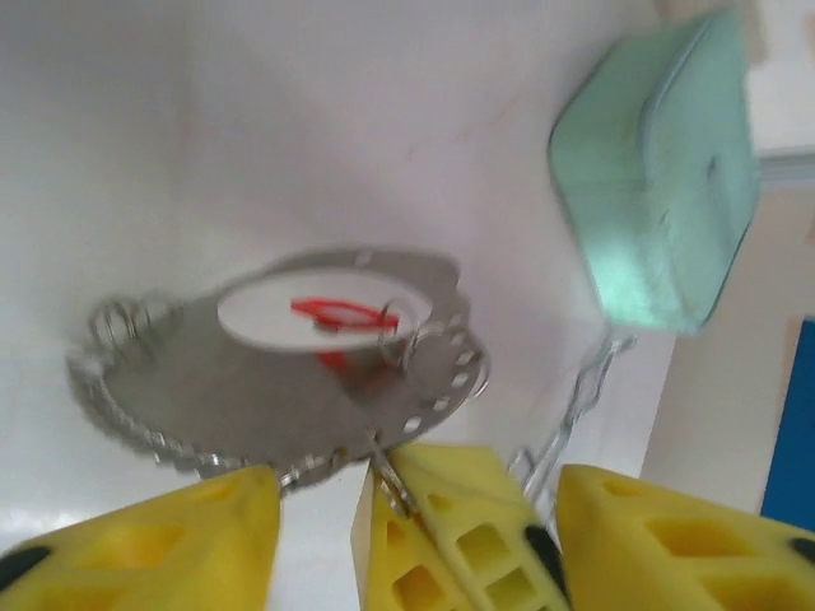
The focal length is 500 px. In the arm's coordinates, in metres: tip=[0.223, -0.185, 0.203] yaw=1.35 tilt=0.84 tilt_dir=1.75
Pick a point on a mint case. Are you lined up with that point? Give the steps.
Mint case: at (662, 178)
Going straight down, the gripper lands at: (120, 341)
Gap right in the picture ≈ 0.374 m
Gap up in the picture ≈ 0.083 m
Picture right, in the arm's axes = (cos(yaw), sin(yaw)) = (cos(1.35), sin(1.35)) = (0.219, 0.976)
Picture up, in the arm's axes = (-sin(yaw), cos(yaw)) = (-0.976, 0.219)
Move = gap right * picture right + gap up * picture up = 0.374 * (0.219, 0.976) + 0.083 * (-0.976, 0.219) = (0.001, 0.383) m
New position = tip + move = (0.223, -0.185) + (0.001, 0.383) = (0.224, 0.198) m
Distance to move = sqrt(0.001^2 + 0.383^2) = 0.383 m
Lined up (within 0.02 m)? 0.383 >= 0.02, so no
